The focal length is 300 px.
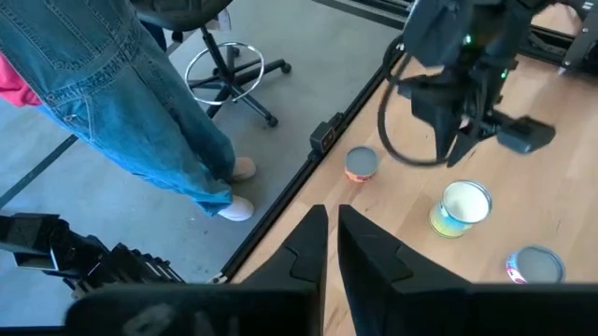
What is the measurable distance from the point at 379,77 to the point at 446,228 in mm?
375

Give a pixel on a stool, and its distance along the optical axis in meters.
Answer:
(224, 64), 1.662 meters

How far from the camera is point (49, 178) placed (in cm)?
173.5

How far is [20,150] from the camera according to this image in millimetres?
1854

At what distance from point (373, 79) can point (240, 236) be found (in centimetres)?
100.2

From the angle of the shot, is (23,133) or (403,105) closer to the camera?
(403,105)

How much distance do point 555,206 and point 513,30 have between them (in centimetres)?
38.0

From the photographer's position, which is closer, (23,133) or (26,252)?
(26,252)

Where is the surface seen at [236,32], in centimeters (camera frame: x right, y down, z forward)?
(-42.5, -93.6, 210.4)

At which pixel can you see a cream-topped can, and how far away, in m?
[462,207], 0.440 m

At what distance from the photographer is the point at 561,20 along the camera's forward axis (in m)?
0.693

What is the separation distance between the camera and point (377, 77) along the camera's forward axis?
696mm

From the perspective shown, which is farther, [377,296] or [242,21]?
[242,21]

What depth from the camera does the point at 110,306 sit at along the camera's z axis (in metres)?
0.034

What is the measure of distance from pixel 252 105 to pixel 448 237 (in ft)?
4.406

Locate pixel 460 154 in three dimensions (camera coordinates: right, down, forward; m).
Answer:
(0.211, -0.015, 0.390)

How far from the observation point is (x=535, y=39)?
63.7 cm

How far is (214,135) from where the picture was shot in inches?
49.79

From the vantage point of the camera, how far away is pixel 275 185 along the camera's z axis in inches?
59.53
